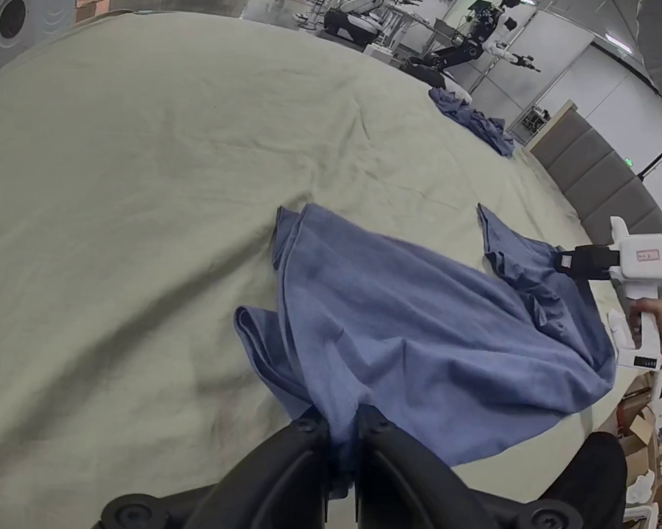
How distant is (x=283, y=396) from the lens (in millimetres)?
131

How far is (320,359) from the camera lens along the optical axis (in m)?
0.122

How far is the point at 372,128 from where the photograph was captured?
0.398m

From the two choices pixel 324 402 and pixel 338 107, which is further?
pixel 338 107

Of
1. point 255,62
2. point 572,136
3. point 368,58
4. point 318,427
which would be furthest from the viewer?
point 572,136

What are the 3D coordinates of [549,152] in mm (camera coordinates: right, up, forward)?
(1037, 572, 1013)

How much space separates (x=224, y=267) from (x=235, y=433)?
10.6cm

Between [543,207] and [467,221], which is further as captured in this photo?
[543,207]

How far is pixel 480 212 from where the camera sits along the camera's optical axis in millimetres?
386

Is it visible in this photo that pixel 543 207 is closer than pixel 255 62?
No

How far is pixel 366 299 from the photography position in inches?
6.68

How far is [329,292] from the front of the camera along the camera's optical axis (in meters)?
0.169

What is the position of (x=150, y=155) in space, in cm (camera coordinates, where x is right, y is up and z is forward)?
(-16.4, 10.2, 21.1)

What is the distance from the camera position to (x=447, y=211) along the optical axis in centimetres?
34.3

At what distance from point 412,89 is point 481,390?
81.8cm

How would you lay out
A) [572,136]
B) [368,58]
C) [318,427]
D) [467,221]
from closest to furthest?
[318,427] < [467,221] < [368,58] < [572,136]

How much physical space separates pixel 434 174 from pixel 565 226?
0.633 m

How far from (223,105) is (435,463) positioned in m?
0.379

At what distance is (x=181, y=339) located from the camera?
0.477 ft

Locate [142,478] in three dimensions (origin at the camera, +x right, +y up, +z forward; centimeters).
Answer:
(-10.1, -10.7, 9.4)

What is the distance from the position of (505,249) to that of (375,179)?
21.4cm

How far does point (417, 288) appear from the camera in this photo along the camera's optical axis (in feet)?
0.709

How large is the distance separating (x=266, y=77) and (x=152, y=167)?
286 millimetres
